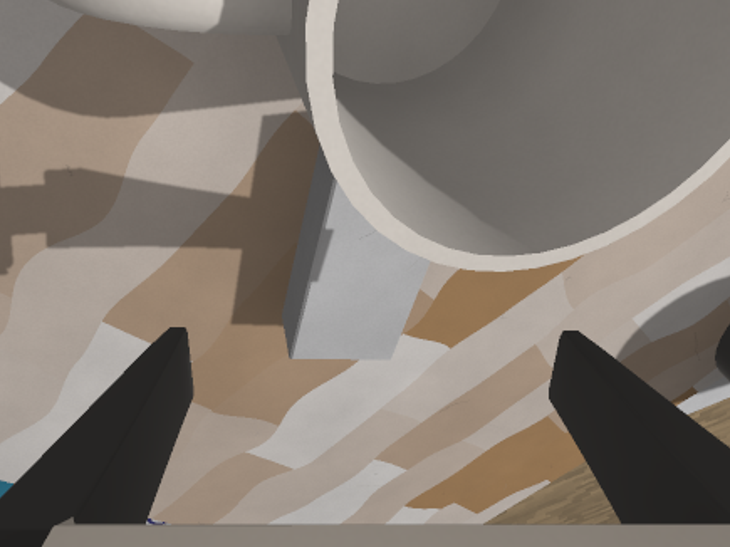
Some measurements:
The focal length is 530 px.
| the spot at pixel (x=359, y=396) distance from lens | 23 centimeters. |
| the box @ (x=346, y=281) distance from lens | 16 centimeters. |
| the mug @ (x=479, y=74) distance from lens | 13 centimeters. |
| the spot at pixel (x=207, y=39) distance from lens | 13 centimeters. |
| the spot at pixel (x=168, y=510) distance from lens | 25 centimeters. |
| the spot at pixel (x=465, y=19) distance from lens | 14 centimeters. |
